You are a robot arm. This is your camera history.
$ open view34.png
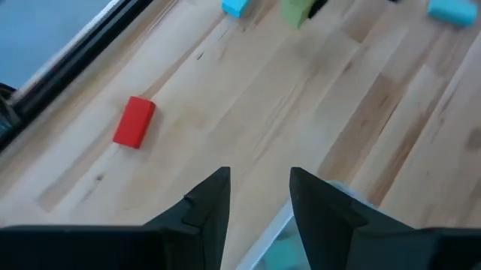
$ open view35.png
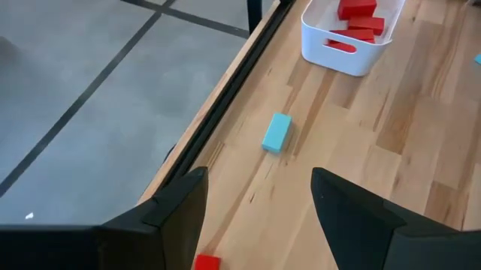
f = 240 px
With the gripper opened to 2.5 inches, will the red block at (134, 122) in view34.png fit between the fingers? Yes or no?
Yes
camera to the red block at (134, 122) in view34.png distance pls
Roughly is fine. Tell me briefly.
Maybe 11 inches.
